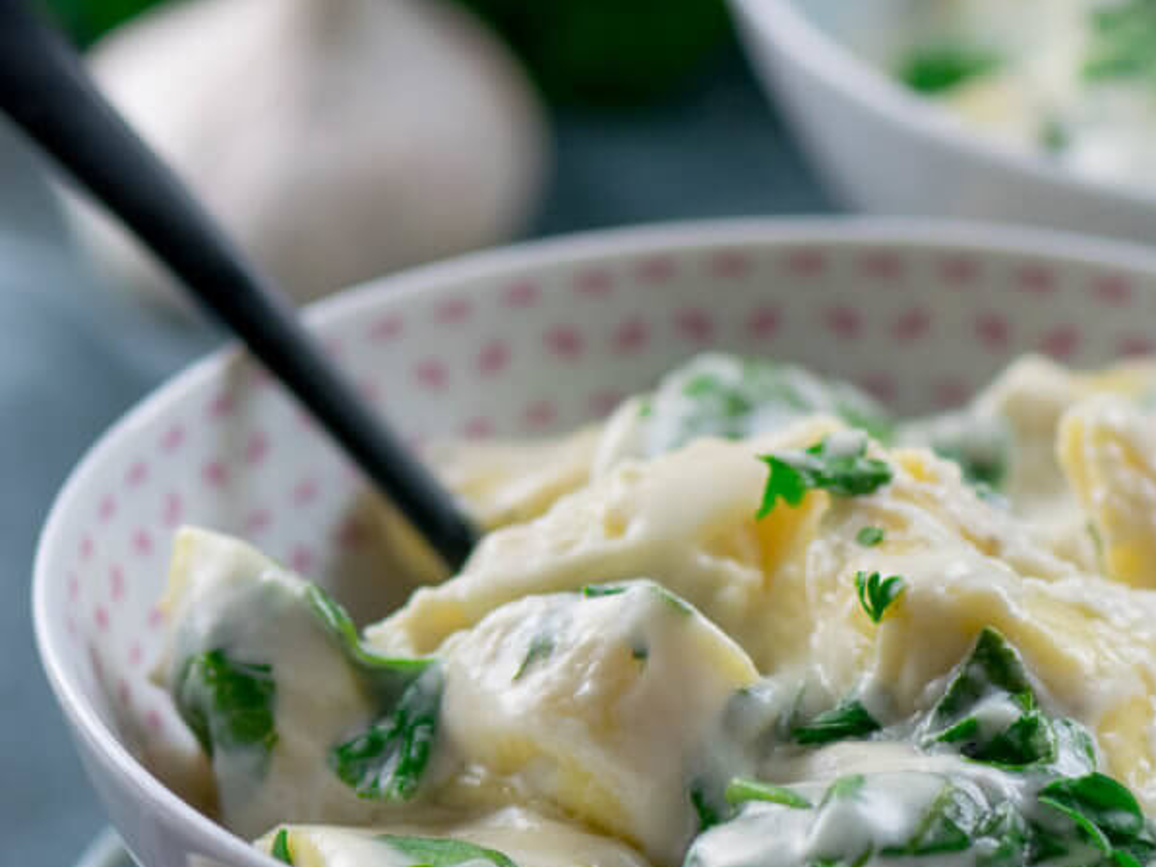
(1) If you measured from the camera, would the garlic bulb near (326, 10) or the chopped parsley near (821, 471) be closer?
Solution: The chopped parsley sits closer.
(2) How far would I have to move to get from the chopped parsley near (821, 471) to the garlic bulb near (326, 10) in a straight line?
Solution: Around 27.4 cm.
